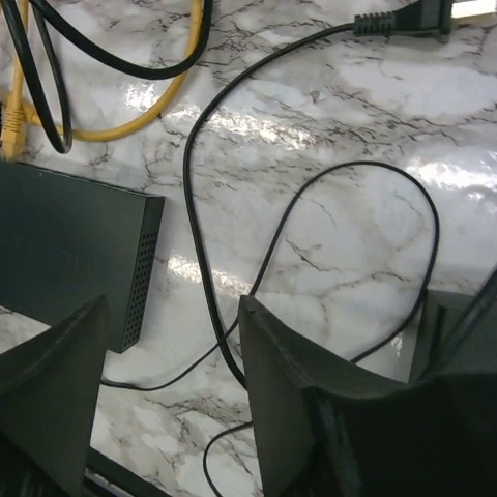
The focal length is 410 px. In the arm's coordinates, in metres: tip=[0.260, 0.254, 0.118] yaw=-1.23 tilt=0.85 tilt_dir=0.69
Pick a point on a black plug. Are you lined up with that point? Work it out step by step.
Black plug: at (425, 18)
Going straight down, the gripper lands at: (240, 270)
Gap right in the picture ≈ 0.090 m
Gap up in the picture ≈ 0.117 m
Picture right, in the arm's axes = (cos(yaw), sin(yaw)) = (cos(-1.23), sin(-1.23)) = (0.334, -0.942)
Picture up, in the arm's axes = (-sin(yaw), cos(yaw)) = (0.942, 0.334)
Move = gap right × picture right + gap up × picture up = 0.090 × (0.334, -0.942) + 0.117 × (0.942, 0.334) = (0.140, -0.046) m
Goal = tip + move = (0.260, 0.254) + (0.140, -0.046) = (0.400, 0.208) m
Length of the move = √(0.140² + (-0.046)²) = 0.147 m
Lined up (within 0.02 m)? 0.147 ≥ 0.02, so no
